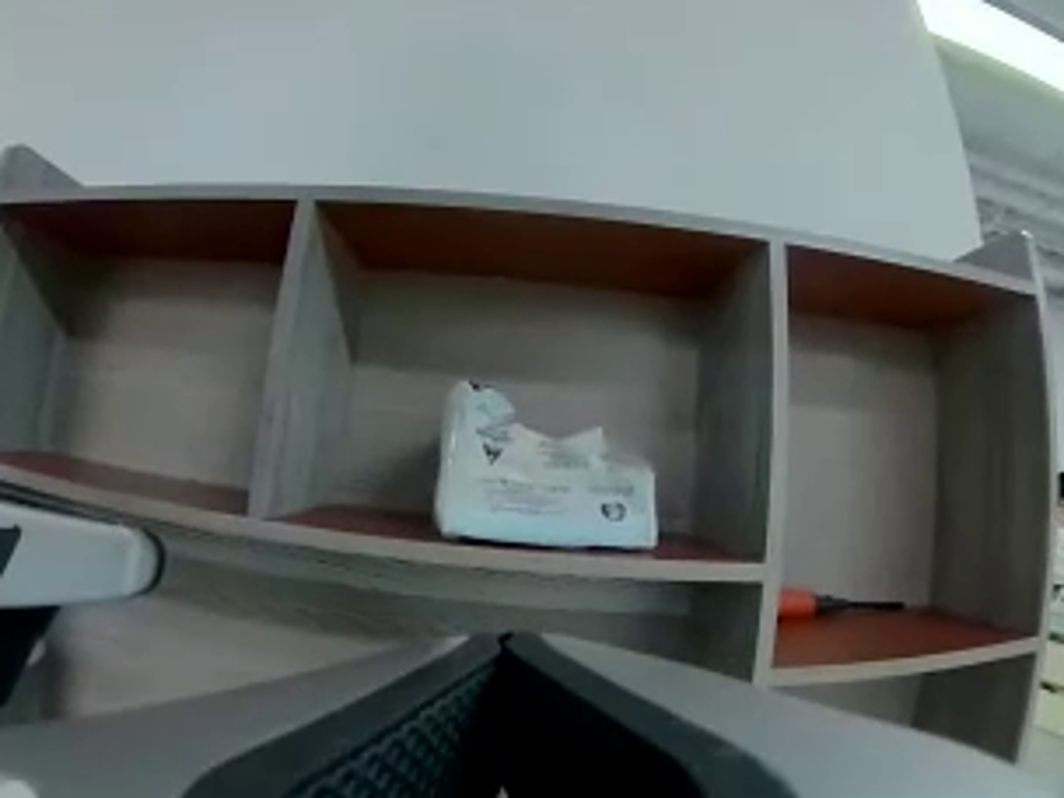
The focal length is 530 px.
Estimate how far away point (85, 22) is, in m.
0.494
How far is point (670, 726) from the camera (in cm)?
6.6
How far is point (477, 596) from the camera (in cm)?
40.3
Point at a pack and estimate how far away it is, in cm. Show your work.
Pixel: (544, 474)
Endpoints: (440, 459), (653, 477)
Size in pixels = √((653 - 440)² + (477 - 459)²) = 214 px
True size ≈ 13.3 cm
Depth = focal length · true size / size in pixels = 530 · 13.3 / 214 = 32.9 cm
